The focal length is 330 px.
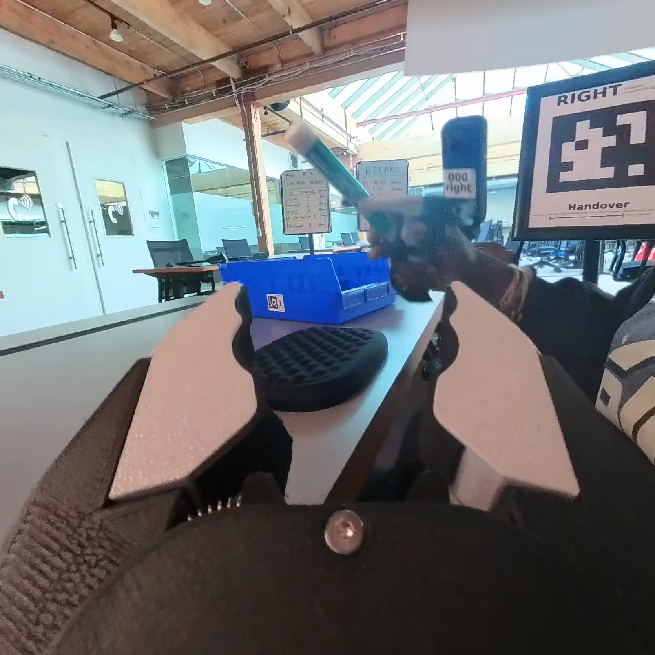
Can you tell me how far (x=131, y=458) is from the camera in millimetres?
68

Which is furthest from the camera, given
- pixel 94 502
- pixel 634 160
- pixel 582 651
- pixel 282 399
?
pixel 634 160

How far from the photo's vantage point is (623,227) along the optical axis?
48.1 centimetres

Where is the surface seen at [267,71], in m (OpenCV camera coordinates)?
(-0.809, -3.543, 4.353)

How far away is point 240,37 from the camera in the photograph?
3.949m

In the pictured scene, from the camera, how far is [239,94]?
455.5 cm

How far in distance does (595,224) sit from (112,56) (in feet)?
19.129

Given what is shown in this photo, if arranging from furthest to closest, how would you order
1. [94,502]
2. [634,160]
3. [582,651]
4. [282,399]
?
1. [634,160]
2. [282,399]
3. [94,502]
4. [582,651]

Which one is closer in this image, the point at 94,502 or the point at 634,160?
the point at 94,502

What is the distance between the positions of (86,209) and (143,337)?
5.274 m

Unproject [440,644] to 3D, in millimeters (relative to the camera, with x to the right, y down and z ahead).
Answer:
(14, 38, 41)

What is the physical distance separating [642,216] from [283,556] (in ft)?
2.245

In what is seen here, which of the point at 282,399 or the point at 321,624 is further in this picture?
the point at 282,399

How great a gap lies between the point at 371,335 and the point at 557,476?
0.303 meters

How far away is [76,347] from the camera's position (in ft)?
1.693

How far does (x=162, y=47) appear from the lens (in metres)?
4.087

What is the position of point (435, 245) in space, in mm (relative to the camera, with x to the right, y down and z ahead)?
(106, -81, 307)

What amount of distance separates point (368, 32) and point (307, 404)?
4986 mm

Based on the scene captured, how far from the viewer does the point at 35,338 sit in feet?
1.969

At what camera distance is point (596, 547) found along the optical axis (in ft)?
0.166

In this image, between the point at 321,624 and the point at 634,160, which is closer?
the point at 321,624

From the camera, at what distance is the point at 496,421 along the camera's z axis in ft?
0.228

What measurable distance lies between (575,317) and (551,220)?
1.104ft
